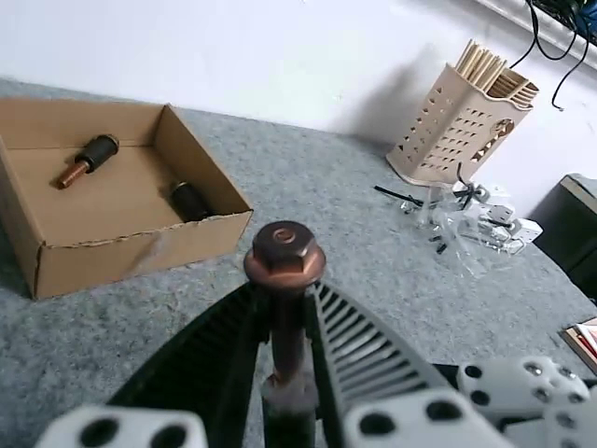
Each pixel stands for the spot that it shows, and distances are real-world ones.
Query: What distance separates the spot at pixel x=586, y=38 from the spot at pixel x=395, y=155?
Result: 0.384 m
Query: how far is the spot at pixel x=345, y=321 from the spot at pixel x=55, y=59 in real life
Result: 0.432 m
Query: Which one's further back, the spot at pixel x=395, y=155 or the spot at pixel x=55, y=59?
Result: The spot at pixel x=395, y=155
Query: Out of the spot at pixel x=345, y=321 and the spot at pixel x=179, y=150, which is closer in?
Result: The spot at pixel x=345, y=321
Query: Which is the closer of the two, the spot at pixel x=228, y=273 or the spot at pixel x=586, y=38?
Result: The spot at pixel x=228, y=273
